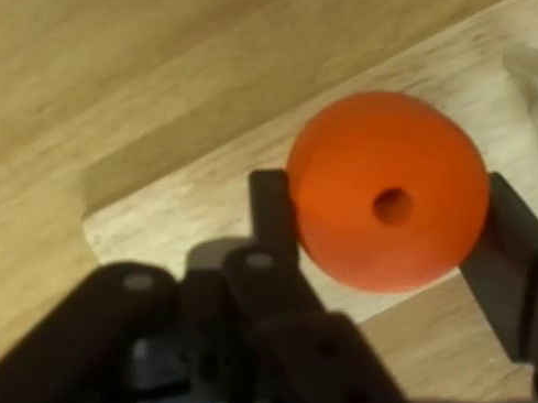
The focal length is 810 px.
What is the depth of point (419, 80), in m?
0.184
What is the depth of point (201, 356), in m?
0.118
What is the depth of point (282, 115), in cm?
19.6
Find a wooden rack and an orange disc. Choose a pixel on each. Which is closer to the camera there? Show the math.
Wooden rack: at (171, 205), depth ≈ 18.9 cm
Orange disc: at (368, 149), depth ≈ 14.7 cm
Compare the depths: 14.7 < 18.9
Closer to the camera: orange disc
